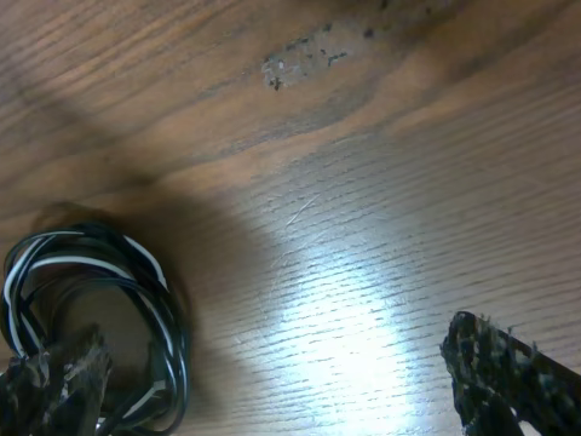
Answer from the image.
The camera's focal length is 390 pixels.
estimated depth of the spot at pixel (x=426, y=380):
21.0 centimetres
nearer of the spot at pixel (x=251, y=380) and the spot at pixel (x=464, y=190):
the spot at pixel (x=464, y=190)
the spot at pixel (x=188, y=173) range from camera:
19.9 centimetres
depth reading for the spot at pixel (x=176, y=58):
18.3 centimetres
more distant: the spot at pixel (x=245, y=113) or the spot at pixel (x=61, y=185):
the spot at pixel (x=61, y=185)
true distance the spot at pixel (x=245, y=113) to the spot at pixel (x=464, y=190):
10.6 centimetres
